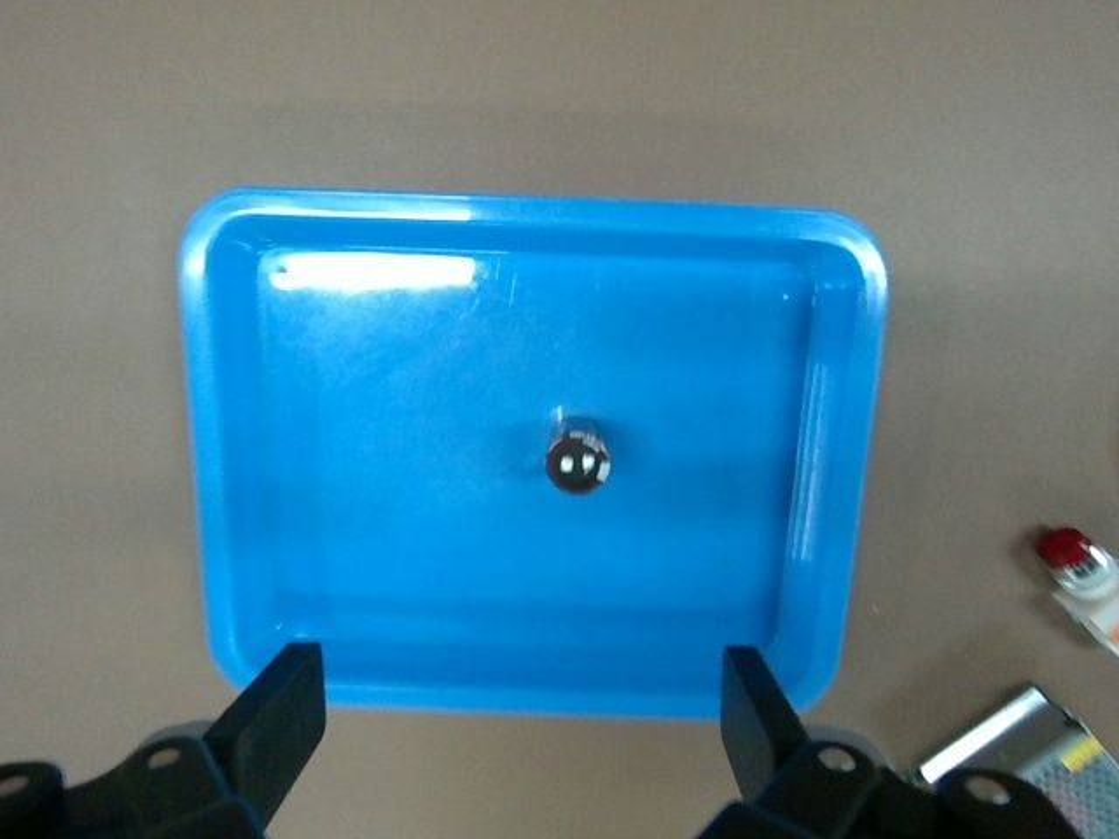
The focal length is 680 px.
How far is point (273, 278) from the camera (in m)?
0.342
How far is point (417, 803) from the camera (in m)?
0.406
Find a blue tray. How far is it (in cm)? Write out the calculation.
Position in the image: (394, 348)
Edge pixels: (194, 443), (865, 466)
Size in the image = √((865 − 194)² + (466 − 443)²) = 671 px
Real size ≈ 33.3 cm
Distance from the camera = focal length × real size / size in the image = 680 × 33.3 / 671 = 33.7 cm
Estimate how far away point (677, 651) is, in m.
0.386
